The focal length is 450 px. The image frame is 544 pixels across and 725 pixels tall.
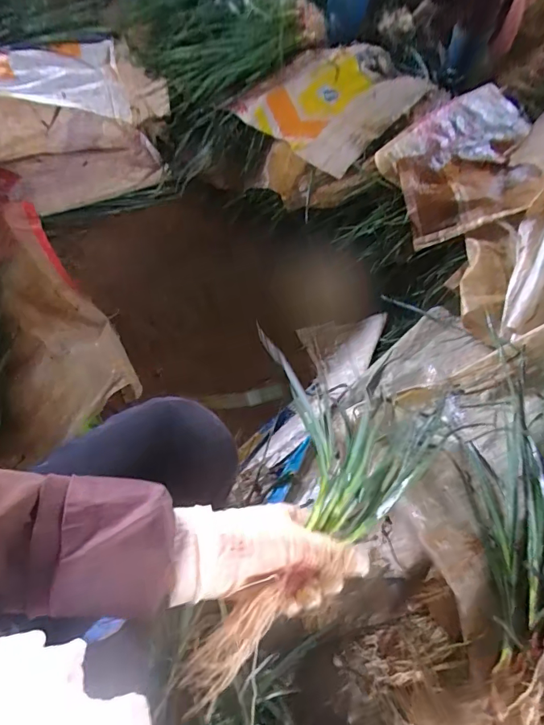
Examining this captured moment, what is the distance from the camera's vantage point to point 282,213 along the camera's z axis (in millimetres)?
1098

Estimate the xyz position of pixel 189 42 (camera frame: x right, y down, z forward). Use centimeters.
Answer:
(-23.1, -89.6, 125.2)

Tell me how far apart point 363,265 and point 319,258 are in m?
0.116

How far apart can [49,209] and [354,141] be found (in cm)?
77.5

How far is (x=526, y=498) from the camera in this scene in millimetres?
521

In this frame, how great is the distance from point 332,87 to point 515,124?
505mm

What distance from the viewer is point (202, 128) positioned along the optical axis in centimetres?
117.4

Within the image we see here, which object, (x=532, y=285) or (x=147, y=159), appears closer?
(x=532, y=285)

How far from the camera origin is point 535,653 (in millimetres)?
416

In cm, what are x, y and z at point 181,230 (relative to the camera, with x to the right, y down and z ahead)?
(-23.2, -33.7, 114.3)

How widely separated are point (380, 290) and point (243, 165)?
0.496 meters

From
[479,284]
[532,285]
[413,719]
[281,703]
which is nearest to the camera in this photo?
[413,719]

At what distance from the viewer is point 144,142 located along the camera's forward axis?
3.726ft

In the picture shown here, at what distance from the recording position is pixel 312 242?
1.121 meters

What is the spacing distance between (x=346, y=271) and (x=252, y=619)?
0.876 metres

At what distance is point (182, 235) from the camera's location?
1.150 meters

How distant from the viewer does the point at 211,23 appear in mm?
1233

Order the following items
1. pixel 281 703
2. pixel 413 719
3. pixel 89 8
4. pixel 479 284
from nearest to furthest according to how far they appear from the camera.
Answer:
pixel 413 719 < pixel 281 703 < pixel 479 284 < pixel 89 8

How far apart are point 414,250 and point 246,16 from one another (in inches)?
32.30

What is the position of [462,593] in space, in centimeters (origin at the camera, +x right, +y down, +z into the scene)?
(19.2, 23.2, 44.8)

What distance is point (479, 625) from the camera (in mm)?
442

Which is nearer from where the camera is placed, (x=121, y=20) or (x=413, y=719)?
(x=413, y=719)

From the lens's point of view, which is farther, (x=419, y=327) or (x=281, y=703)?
(x=419, y=327)
